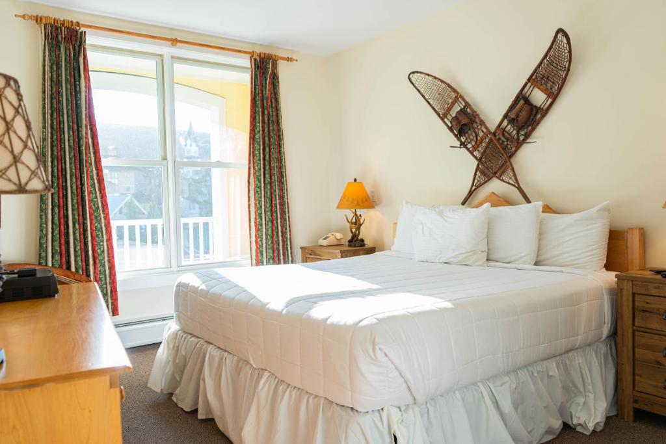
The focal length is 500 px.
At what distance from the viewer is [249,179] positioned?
4602 millimetres

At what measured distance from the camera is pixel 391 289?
2.32 meters

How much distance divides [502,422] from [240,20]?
350 cm

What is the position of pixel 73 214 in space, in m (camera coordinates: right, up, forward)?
(-1.93, 0.06, 3.72)

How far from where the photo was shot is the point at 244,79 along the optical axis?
15.7ft

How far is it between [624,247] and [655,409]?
889mm

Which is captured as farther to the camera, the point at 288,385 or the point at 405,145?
the point at 405,145

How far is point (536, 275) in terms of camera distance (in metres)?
2.63

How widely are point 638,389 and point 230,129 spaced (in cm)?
374

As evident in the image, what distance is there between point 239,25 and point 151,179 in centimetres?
149

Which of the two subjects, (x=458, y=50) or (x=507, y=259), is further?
(x=458, y=50)

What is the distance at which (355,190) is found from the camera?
4512 mm

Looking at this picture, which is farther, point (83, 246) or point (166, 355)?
point (83, 246)

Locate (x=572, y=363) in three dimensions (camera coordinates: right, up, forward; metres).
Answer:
(1.13, -0.67, 2.37)

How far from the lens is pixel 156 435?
7.98ft

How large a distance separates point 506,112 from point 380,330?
2.28 m

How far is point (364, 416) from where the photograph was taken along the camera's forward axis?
1.65 meters

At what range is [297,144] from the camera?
4957 millimetres

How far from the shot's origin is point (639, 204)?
2811 mm

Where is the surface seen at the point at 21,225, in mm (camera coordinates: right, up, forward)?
(-2233, -28, 3598)

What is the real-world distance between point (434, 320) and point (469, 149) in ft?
7.03

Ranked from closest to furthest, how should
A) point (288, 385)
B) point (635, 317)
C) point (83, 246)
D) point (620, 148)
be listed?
point (288, 385) < point (635, 317) < point (620, 148) < point (83, 246)

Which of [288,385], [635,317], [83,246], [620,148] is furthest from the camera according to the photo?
[83,246]
